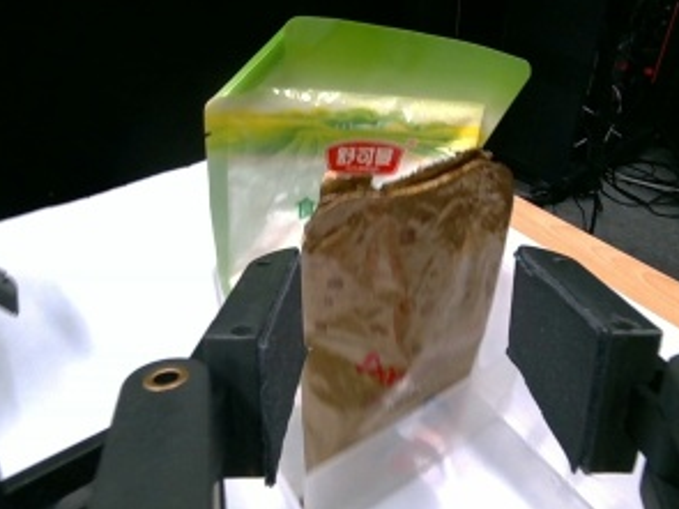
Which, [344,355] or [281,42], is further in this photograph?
[281,42]

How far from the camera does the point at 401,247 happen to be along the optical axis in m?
0.15

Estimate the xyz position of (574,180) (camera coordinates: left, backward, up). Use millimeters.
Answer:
(-764, -1583, 239)

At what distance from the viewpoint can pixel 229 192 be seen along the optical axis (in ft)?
0.79

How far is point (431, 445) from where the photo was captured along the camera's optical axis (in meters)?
0.26

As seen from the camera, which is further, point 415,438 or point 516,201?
point 516,201

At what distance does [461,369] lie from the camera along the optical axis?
219 millimetres

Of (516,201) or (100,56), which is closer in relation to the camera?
(516,201)

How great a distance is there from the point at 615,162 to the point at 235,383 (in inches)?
77.77

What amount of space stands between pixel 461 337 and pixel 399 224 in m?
0.07

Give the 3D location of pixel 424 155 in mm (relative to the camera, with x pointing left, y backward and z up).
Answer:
(-44, -253, 51)

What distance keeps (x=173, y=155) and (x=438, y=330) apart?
3.979ft

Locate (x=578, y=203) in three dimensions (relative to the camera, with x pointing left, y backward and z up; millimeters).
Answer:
(-783, -1591, 165)

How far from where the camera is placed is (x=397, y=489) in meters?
0.26

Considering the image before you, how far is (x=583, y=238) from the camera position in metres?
0.44

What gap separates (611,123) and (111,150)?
1.51m

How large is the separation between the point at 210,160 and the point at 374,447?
0.15m

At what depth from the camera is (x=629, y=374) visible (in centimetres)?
6.8

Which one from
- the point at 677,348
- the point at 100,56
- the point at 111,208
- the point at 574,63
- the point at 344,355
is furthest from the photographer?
the point at 574,63

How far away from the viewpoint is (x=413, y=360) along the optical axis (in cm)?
18.3

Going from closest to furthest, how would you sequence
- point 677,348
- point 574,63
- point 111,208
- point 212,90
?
1. point 677,348
2. point 111,208
3. point 212,90
4. point 574,63

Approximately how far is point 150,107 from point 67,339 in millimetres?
955

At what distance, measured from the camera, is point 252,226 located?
0.25 meters
